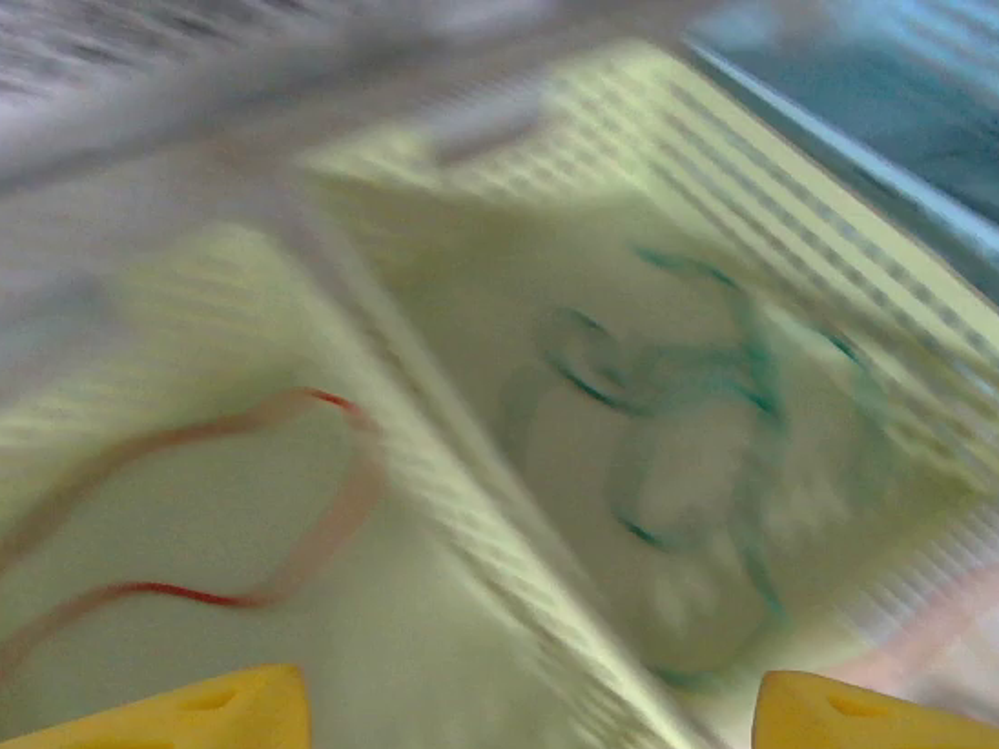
The basket at pixel column 587, row 205 lies to the gripper's right.
The along-axis distance from the fingertips to the basket at pixel column 587, row 205 works out to 37 cm.
